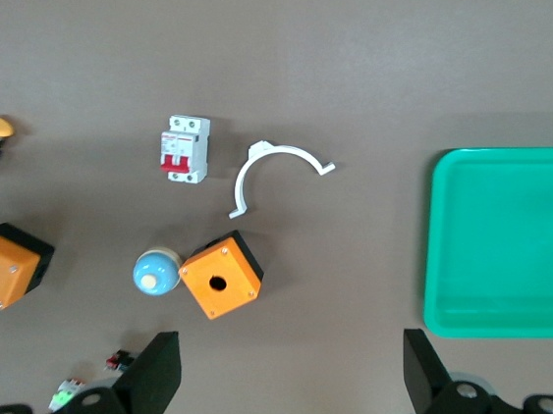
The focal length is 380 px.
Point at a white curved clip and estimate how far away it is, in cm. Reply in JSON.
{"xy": [262, 148], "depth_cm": 47.7}
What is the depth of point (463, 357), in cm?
56.6
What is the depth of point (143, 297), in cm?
55.1
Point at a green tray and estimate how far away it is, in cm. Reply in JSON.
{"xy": [528, 236], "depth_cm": 51.2}
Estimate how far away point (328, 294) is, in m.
0.54
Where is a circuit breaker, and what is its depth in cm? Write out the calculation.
Location: (184, 142)
Endpoints: (182, 182), (186, 115)
Size in the image = sqrt((186 - 182)**2 + (182 - 115)**2) = 67 px
Real size ~ 8.0 cm
Depth = focal length * real size / size in the image = 380 * 8.0 / 67 = 45.4 cm
